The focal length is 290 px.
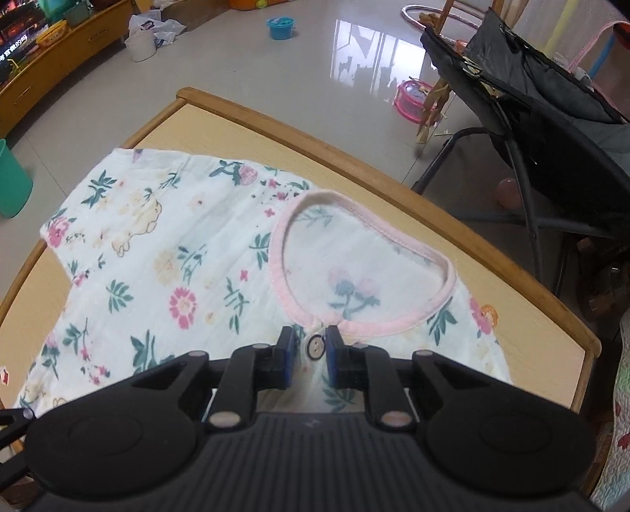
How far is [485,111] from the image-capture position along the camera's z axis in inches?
13.93

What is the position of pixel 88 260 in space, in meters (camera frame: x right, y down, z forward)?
(-0.170, -0.003, 0.176)

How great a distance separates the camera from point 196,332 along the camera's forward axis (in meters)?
0.163

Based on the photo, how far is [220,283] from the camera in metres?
0.174

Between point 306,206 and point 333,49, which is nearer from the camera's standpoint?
point 306,206

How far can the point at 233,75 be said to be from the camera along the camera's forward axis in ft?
3.253

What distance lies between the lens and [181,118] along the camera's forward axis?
243mm

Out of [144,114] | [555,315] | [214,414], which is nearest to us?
[214,414]

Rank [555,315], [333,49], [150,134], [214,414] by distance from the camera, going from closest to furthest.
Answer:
[214,414]
[555,315]
[150,134]
[333,49]

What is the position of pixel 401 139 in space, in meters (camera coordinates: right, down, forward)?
(0.299, -0.415, 0.875)

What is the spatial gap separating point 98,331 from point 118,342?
0.019m

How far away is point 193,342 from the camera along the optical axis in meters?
0.161

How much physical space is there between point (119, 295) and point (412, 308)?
194 millimetres

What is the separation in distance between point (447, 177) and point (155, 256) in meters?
0.872

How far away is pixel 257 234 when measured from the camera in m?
0.190

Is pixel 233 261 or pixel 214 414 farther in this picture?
pixel 233 261

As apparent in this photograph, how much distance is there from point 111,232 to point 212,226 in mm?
87

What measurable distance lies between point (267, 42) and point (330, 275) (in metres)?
1.441

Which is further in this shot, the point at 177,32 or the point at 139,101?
the point at 177,32

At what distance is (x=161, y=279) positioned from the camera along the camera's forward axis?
172mm

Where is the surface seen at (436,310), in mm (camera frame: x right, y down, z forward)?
(81, 30, 177)

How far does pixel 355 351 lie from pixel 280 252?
0.328 feet

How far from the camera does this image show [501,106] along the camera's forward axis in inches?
12.95
